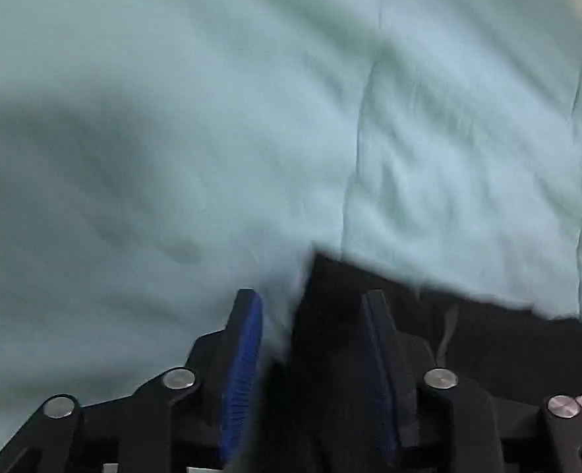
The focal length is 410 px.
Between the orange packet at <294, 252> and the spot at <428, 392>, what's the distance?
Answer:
Not visible
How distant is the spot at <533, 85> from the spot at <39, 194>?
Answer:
505 mm
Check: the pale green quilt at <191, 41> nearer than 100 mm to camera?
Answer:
No
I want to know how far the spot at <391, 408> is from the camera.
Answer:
80 mm
